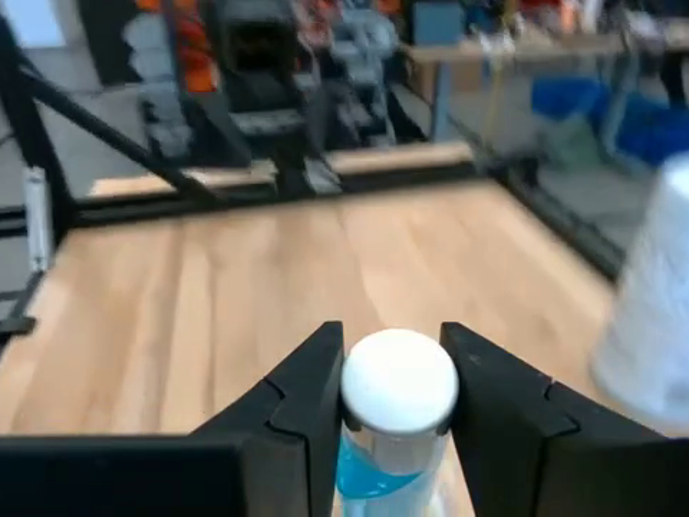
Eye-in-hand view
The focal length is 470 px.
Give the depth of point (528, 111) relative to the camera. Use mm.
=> Depth: 3744 millimeters.
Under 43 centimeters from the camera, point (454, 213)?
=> no
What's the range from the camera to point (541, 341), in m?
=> Around 0.509 meters.
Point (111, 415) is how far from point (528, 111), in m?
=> Straight line: 3.963 meters.
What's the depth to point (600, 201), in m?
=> It's about 2.577 meters away.
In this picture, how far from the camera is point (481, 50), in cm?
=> I'd say 221.2 centimeters.
